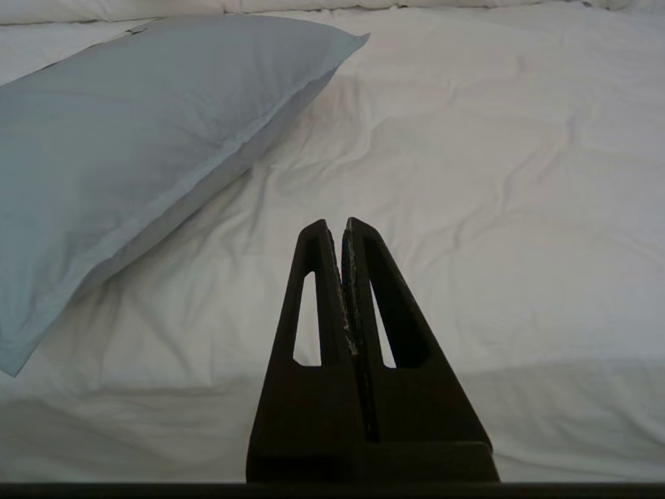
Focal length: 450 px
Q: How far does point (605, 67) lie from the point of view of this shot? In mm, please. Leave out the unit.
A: 841
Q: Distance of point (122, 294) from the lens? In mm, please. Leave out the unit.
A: 422
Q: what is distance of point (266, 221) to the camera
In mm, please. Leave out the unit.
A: 500
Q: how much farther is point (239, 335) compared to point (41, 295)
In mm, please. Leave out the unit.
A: 115
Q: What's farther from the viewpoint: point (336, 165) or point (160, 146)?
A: point (336, 165)
